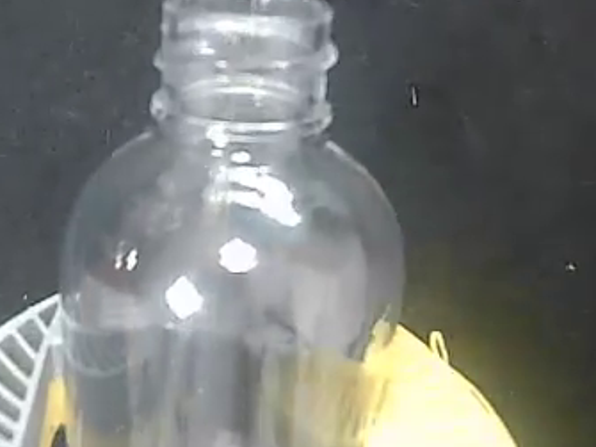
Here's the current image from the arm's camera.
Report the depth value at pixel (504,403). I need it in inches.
6.5 in.
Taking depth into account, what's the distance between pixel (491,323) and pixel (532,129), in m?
0.037 m.
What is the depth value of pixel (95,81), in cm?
15.1 cm.
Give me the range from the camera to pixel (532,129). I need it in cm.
15.5 cm.
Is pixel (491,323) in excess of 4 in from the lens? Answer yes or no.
Yes.
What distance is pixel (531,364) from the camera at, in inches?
6.5 in.
